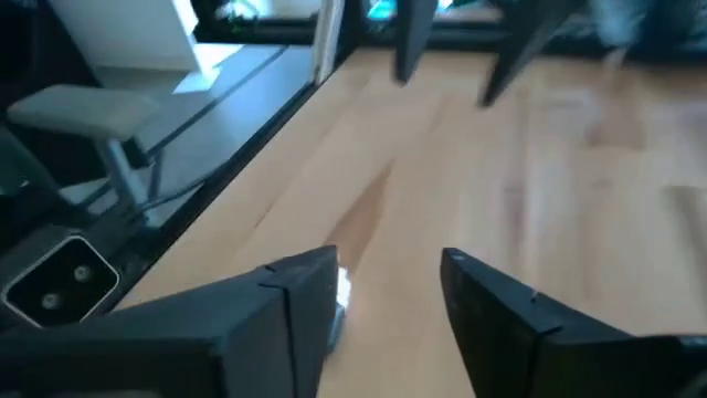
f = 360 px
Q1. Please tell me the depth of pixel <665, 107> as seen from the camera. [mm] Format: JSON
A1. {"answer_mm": 335}

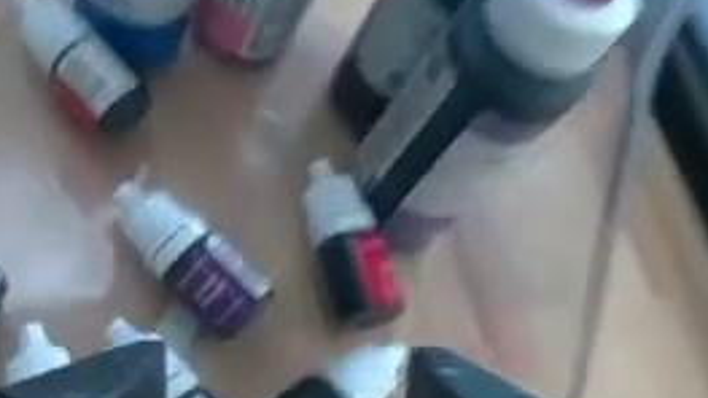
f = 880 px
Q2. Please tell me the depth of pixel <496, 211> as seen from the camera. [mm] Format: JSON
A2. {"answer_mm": 285}

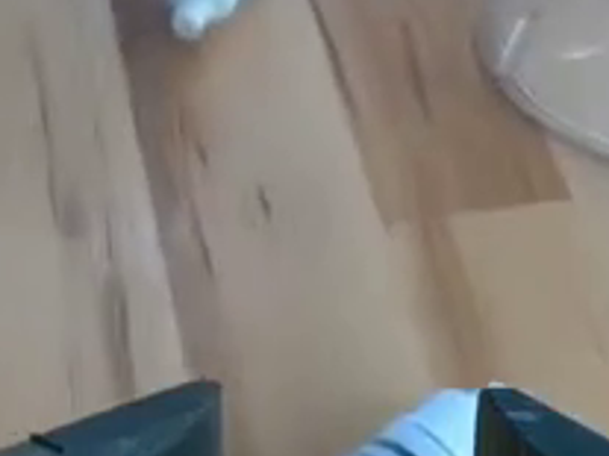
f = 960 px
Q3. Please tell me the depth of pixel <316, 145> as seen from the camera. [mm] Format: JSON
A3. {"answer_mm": 196}

